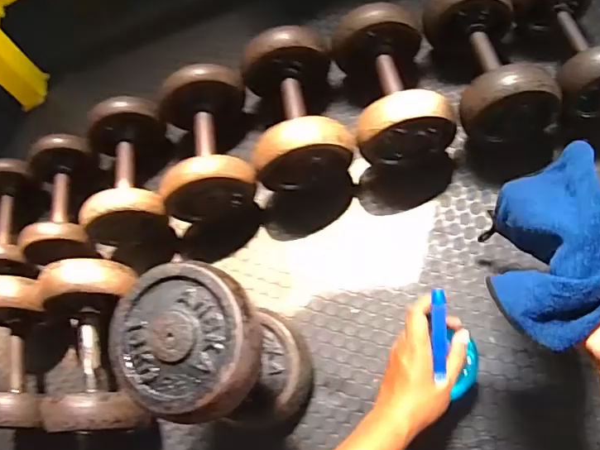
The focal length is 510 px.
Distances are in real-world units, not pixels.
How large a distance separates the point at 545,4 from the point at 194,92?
56.5cm

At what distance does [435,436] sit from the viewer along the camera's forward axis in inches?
23.12

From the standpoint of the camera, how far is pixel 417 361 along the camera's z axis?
1.607 ft

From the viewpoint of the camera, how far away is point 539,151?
2.255 ft

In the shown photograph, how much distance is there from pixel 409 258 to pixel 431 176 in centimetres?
12.3

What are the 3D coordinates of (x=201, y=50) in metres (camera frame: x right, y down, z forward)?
(-0.221, -0.369, 1.042)

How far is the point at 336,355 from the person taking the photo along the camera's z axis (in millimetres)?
676

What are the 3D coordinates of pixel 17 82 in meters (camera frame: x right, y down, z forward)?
(-0.612, -0.292, 0.936)

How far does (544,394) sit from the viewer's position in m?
0.594

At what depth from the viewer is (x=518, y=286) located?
41.5 cm

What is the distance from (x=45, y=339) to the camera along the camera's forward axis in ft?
2.569

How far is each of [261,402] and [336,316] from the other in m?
0.160

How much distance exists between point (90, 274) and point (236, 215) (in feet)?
0.769

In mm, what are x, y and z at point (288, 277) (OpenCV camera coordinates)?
(-17, 76, 743)

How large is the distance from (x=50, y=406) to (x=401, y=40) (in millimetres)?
724

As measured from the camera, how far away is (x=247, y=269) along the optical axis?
76.5 cm

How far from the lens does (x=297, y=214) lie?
75.6 cm
